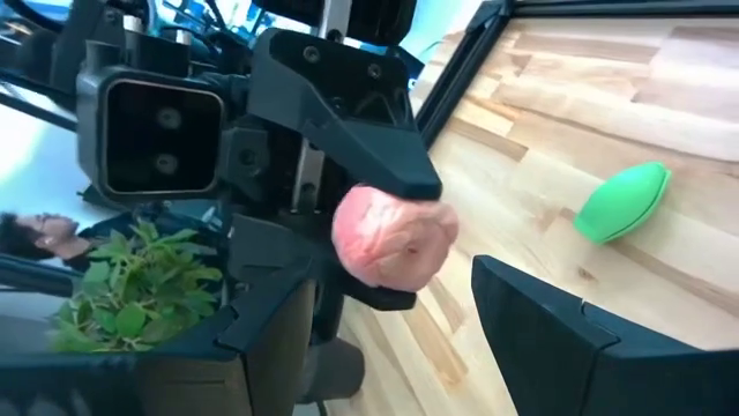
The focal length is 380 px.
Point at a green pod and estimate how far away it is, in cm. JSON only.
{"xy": [621, 202], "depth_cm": 34.3}
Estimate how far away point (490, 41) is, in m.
0.648
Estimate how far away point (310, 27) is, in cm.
15.6
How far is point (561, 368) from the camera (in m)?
0.068
